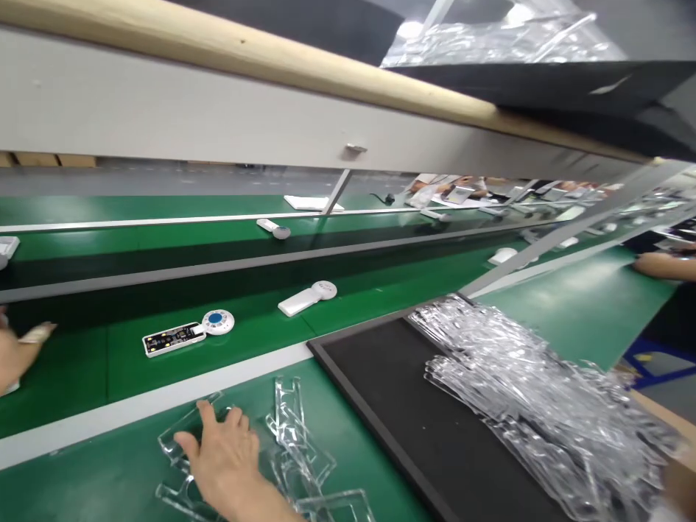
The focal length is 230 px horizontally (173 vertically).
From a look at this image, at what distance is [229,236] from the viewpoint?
74.2cm

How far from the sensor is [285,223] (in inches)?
43.43

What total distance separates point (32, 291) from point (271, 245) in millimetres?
693

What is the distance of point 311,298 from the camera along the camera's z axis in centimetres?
59.3

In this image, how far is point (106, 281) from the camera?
14.05 inches

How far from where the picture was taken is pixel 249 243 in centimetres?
77.3

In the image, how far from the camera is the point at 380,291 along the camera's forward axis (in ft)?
2.688

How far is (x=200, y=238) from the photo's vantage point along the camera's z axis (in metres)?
0.672

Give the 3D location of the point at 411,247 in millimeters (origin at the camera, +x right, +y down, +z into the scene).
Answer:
(257, -83, 1223)

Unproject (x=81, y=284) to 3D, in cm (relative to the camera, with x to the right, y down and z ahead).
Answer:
(-55.0, 7.1, 32.5)

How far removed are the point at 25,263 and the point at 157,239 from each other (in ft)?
1.115

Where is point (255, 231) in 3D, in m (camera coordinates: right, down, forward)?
(-0.330, -0.151, 0.822)

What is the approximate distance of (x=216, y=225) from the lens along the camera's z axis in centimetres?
75.2

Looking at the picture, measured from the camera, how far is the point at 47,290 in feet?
0.923
